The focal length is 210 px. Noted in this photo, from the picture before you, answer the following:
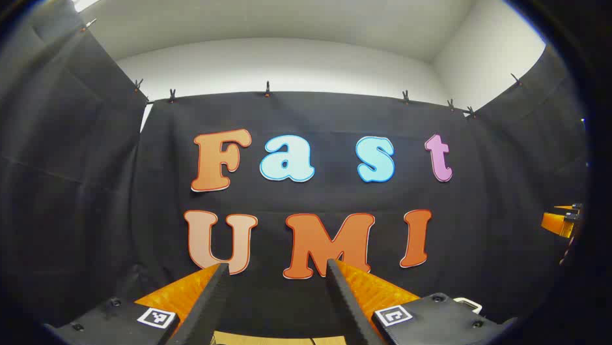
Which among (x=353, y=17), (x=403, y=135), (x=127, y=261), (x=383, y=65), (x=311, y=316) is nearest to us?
(x=127, y=261)

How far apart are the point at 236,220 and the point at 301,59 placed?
2.03 metres

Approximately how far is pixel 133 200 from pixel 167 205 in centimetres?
17.1

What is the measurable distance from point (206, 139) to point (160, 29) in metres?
2.18

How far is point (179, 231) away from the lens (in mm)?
763

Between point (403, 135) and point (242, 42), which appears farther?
point (242, 42)

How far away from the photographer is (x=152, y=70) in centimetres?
168.3

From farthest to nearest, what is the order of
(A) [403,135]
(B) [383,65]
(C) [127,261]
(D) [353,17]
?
(B) [383,65] → (D) [353,17] → (A) [403,135] → (C) [127,261]

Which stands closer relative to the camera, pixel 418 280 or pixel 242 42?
pixel 418 280

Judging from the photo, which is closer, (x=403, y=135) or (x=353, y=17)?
(x=403, y=135)

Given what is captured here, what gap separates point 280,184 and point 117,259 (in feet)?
2.60

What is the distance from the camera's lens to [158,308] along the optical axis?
6.3 centimetres

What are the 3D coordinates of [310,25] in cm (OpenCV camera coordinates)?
(13.9, -189.1, 182.8)

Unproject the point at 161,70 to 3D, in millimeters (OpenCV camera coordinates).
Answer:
(-1619, -1370, 1703)

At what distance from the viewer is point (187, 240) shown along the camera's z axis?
752mm

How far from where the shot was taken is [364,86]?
1922 mm

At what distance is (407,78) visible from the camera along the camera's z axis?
6.481ft

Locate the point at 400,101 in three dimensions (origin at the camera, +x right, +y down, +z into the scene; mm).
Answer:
(542, -434, 1013)

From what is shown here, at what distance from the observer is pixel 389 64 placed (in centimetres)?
203.8

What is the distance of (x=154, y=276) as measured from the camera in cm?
62.6

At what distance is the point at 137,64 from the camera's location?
1.65 metres

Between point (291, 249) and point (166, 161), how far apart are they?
74.5cm

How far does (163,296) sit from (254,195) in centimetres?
76.2
